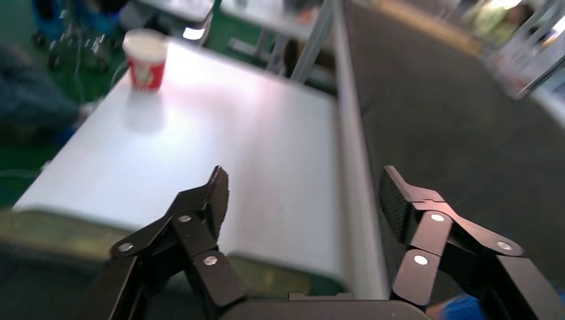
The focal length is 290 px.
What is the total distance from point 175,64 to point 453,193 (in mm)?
627

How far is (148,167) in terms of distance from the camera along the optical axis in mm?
487

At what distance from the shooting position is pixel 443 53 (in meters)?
0.701

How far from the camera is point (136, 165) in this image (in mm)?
483

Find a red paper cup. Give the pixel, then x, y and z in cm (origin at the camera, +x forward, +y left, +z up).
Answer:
(147, 59), at (55.9, 26.5, 20.2)

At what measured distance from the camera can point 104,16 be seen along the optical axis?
1661 mm

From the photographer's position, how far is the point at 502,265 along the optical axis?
85 mm

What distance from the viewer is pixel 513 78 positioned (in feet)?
2.448

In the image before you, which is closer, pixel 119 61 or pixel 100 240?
pixel 100 240

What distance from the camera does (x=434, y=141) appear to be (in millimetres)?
444

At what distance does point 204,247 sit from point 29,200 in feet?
1.465

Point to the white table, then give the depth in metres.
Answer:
(220,133), 0.585 metres

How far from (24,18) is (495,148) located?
2452 millimetres

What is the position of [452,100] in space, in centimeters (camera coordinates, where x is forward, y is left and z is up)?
(55.1, -32.0, 12.0)

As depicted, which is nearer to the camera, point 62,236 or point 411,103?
point 62,236

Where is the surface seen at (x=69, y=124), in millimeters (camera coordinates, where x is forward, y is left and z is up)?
(1270, 948, 171)

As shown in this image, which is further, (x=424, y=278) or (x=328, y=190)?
(x=328, y=190)

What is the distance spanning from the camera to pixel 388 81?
1.693 ft

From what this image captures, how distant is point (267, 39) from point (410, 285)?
242.2cm
